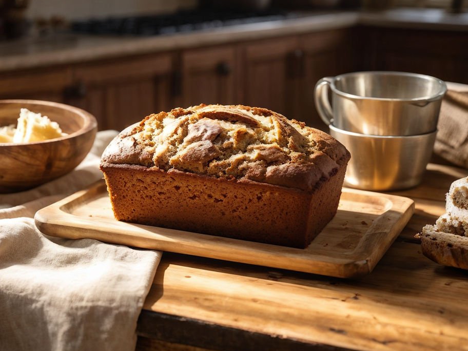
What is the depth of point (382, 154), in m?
1.19
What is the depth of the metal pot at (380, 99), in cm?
120.0
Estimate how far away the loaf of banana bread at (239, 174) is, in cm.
98.5
